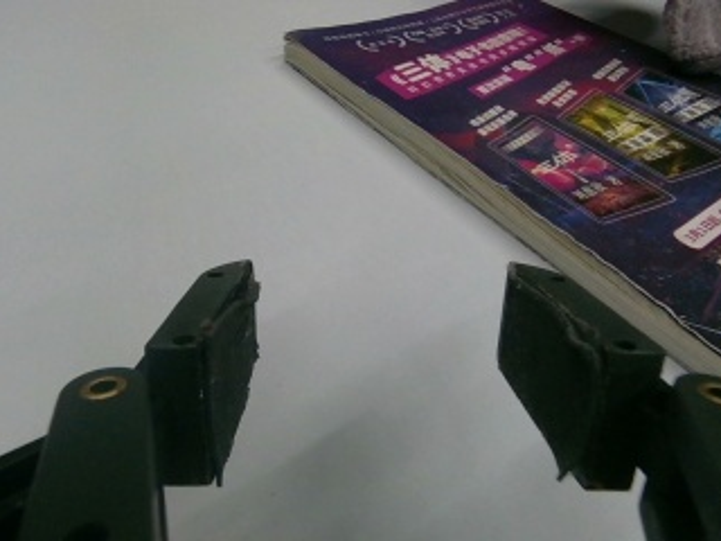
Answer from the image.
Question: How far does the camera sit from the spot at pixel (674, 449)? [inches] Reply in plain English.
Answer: The spot at pixel (674, 449) sits 2.6 inches from the camera.

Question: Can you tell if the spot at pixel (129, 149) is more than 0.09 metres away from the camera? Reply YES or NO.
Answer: YES

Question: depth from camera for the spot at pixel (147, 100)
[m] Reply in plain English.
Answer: From where the picture was taken, the spot at pixel (147, 100) is about 0.222 metres away.

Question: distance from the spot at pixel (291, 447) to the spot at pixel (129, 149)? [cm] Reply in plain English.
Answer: The Euclidean distance from the spot at pixel (291, 447) to the spot at pixel (129, 149) measures 14.3 centimetres.

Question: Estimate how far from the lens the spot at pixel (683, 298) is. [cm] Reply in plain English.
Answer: Looking through the camera, the spot at pixel (683, 298) is about 15.5 centimetres away.

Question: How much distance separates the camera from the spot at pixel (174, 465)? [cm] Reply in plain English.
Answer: The camera sees the spot at pixel (174, 465) at a depth of 6.9 centimetres.

